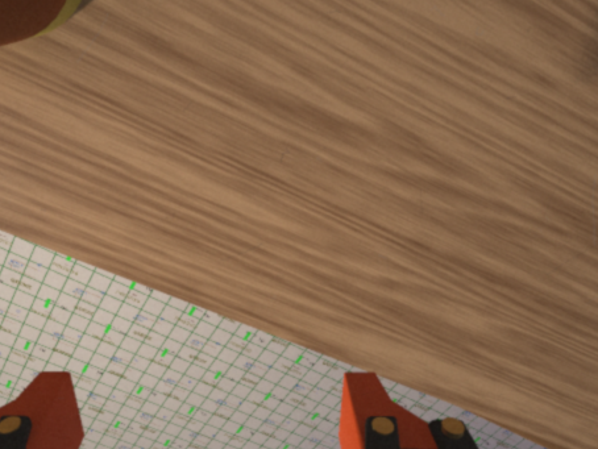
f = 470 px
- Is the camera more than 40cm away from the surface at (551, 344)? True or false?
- false
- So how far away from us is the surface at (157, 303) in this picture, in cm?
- around 110.5cm
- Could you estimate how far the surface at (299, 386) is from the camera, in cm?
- around 126.6cm
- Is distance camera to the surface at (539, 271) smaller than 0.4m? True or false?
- true
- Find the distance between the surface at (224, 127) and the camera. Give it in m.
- around 0.177m
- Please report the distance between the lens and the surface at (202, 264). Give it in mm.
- around 204mm
